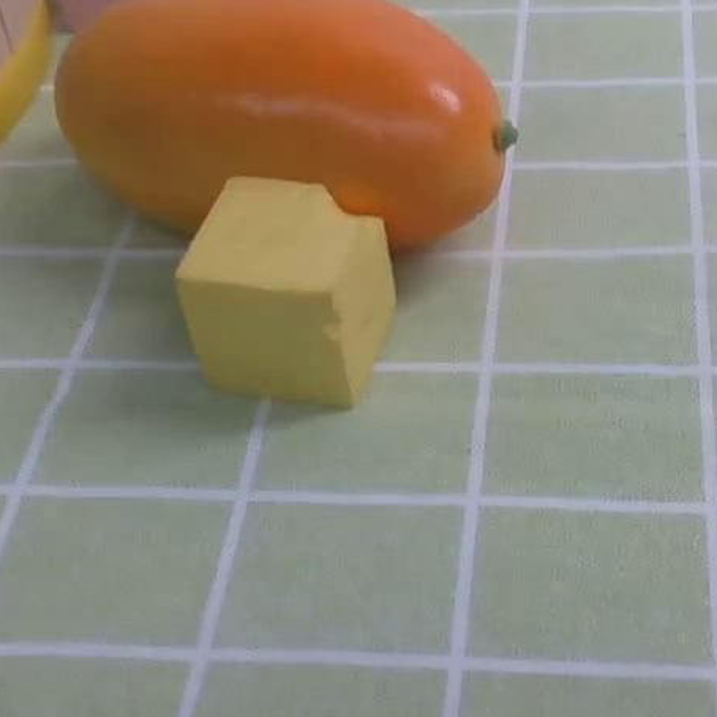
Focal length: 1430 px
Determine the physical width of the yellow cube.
4.9 centimetres
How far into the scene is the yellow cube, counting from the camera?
29.2 centimetres
